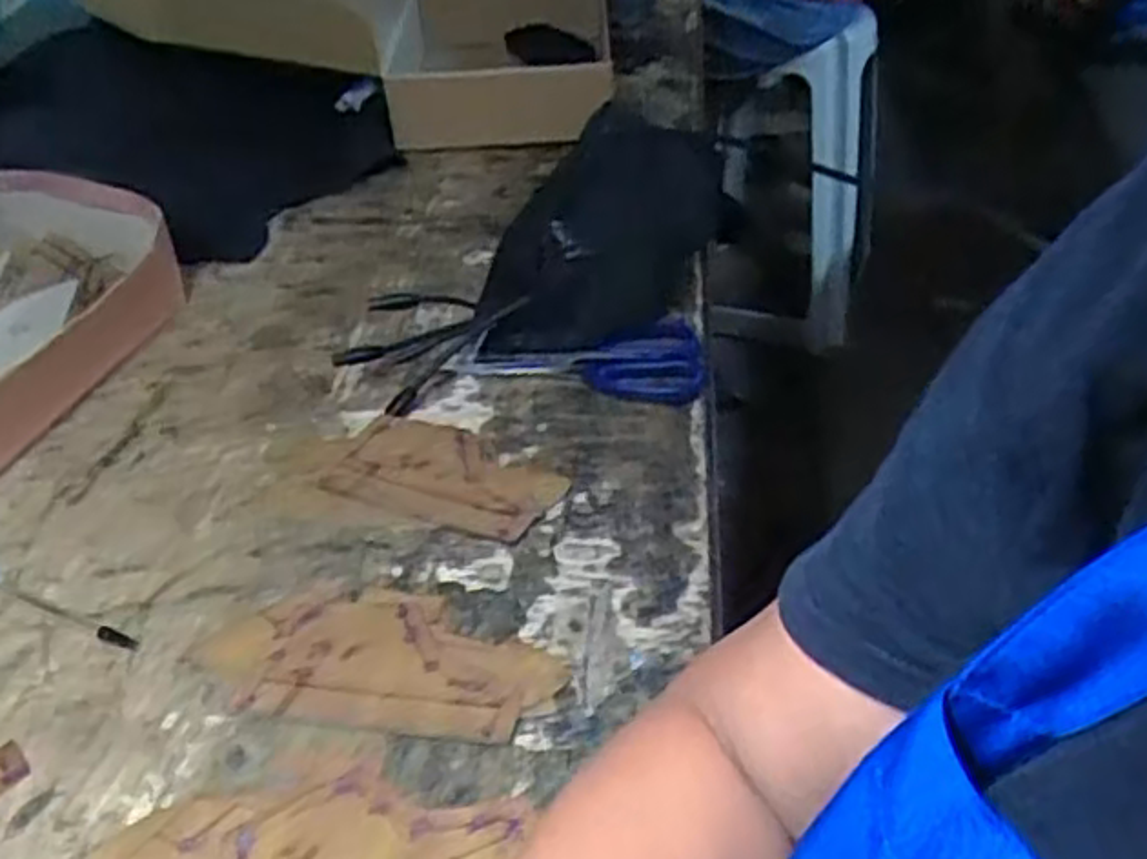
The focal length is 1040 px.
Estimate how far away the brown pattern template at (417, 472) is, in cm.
63.3
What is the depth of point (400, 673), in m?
0.530
